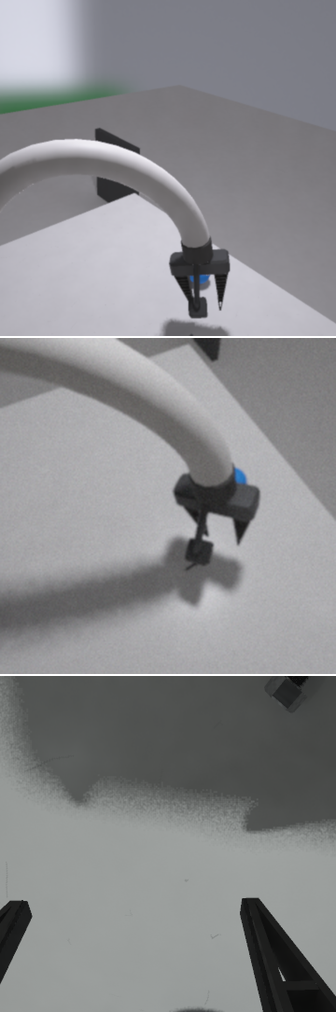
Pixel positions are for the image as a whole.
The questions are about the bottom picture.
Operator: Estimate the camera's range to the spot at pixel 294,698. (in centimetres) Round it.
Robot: 8 centimetres
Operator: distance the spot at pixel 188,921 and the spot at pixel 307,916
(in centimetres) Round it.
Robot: 5 centimetres
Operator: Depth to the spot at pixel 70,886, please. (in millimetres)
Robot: 152 millimetres
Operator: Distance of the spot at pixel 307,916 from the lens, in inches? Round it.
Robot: 5 inches
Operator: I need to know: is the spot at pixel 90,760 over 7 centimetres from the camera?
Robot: yes
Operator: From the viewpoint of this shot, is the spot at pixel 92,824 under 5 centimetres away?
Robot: no
